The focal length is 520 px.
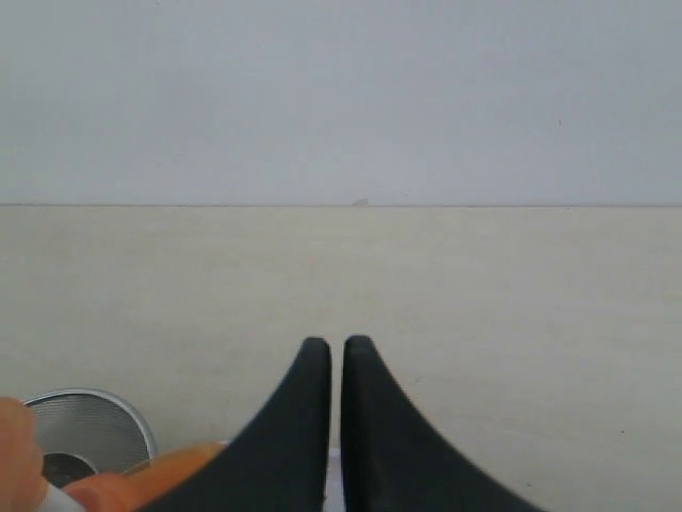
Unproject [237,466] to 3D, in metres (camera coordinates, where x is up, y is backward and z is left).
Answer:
(-0.030, -0.068, 0.013)

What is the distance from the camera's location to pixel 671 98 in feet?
1.474

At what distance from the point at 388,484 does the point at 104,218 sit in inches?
31.46

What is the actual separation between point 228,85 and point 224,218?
202 mm

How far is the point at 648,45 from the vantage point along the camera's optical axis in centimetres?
42.4

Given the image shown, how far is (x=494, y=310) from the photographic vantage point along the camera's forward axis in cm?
48.5

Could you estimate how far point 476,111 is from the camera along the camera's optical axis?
50.8cm

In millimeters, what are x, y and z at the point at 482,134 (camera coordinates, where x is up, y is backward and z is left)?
(99, -526, -143)

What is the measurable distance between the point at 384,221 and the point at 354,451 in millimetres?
542

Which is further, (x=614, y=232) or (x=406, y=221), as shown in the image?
(x=406, y=221)

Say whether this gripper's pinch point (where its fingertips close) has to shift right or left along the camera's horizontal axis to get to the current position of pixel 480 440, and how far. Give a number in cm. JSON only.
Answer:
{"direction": "right", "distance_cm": 10.7}

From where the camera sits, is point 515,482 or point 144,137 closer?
point 515,482

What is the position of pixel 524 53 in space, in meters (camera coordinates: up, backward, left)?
(0.155, -0.456, -0.160)

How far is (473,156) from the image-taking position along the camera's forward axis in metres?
0.546

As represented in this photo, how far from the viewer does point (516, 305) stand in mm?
485

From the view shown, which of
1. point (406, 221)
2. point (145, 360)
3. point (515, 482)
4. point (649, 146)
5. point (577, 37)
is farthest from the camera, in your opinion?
point (406, 221)

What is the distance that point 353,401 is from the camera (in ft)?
0.291

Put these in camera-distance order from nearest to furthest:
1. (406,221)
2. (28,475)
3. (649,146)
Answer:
(28,475)
(649,146)
(406,221)

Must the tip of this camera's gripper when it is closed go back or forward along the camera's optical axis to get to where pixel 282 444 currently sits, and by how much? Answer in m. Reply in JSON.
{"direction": "back", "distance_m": 0.046}

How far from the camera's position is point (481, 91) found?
1.615 feet

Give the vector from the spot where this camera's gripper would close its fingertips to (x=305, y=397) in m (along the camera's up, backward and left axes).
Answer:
(0.005, 0.032, 0.005)

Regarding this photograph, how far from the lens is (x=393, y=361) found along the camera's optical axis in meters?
0.473

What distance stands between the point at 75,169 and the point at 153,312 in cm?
27.2

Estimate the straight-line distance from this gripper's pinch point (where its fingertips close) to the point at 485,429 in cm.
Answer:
33.0

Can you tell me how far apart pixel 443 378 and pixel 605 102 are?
281 mm

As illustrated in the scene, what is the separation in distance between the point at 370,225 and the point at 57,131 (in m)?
0.426

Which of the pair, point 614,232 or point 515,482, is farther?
point 614,232
